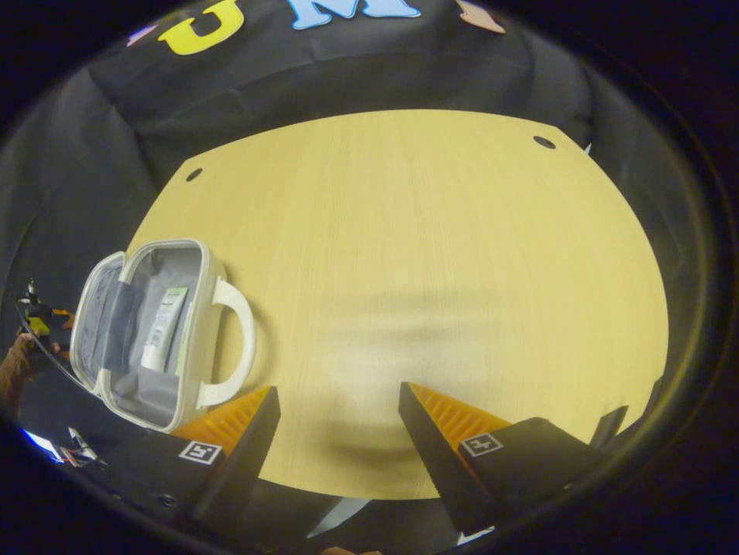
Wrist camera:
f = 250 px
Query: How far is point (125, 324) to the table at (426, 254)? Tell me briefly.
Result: About 46.0 centimeters, straight-line.
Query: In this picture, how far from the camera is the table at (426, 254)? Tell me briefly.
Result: Depth: 28.3 centimeters.
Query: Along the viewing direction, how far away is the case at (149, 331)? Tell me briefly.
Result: Roughly 25.0 centimeters.
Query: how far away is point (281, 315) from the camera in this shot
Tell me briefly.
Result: Roughly 27.1 centimeters.
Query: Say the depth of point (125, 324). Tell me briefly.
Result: Close to 23.9 centimeters.
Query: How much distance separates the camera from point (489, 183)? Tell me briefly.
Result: Looks like 31.8 centimeters.
